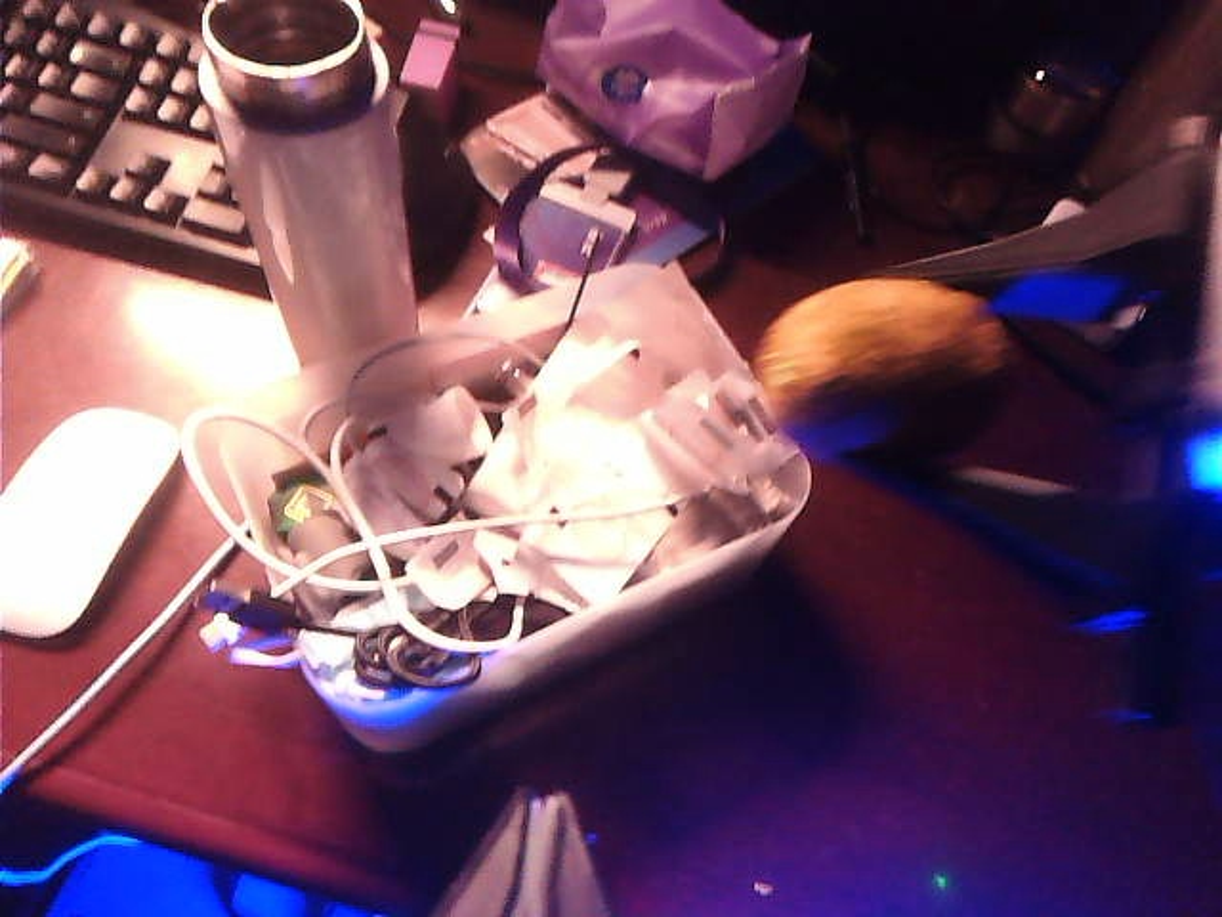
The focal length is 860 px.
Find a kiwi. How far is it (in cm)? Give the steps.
Position in the image: (877, 362)
Opposite edges: (753, 362), (1006, 375)
Size in the image = √((1006 − 753)² + (375 − 362)²) = 253 px
Physical size ≈ 7.0 cm
Depth = focal length × physical size / size in the image = 860 × 7.0 / 253 = 23.8 cm
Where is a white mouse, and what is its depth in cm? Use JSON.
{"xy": [79, 514], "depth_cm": 39.6}
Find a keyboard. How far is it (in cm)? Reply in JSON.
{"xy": [98, 107], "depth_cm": 49.1}
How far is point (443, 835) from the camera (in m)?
0.37
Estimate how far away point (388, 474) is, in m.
0.38
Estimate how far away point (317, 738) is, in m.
0.38
